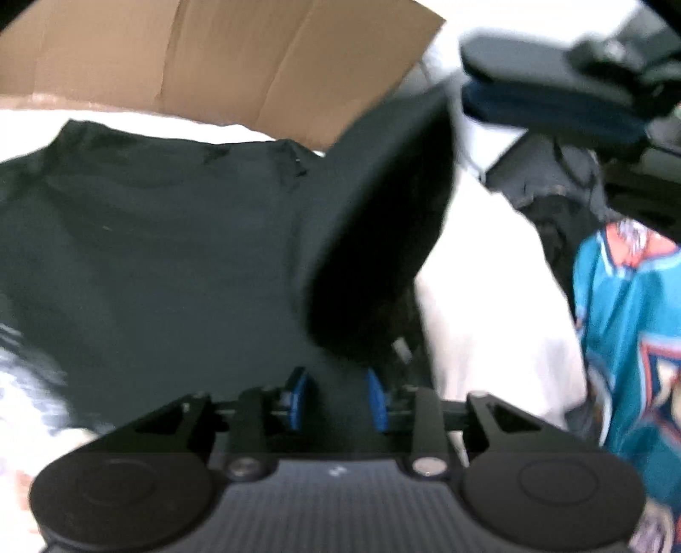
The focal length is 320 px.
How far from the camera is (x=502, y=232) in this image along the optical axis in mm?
260

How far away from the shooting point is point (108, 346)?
11.9 cm

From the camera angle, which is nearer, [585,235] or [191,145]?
[191,145]

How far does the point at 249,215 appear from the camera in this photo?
198 mm

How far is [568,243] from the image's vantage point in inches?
14.68

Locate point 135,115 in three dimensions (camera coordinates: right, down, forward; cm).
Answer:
(-18.4, -16.0, 21.1)

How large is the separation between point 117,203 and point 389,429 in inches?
7.70

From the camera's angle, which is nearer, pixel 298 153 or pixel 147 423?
pixel 147 423

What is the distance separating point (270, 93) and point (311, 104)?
0.040m

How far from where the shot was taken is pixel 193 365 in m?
0.135

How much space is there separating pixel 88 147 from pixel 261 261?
17.7 cm

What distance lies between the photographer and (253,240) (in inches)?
7.43

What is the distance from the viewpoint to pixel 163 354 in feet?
0.429

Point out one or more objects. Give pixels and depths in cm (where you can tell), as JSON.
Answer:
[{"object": "black shirt", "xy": [149, 264], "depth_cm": 14.8}, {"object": "white bed sheet", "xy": [490, 349]}, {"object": "teal jersey", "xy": [630, 340]}, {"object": "cardboard sheet", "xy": [204, 60], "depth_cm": 21.9}]

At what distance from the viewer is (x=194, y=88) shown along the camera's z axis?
9.55 inches

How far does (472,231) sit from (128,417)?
0.911 ft

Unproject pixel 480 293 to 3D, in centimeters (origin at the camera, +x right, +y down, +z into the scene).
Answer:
(10.6, 0.3, 21.4)
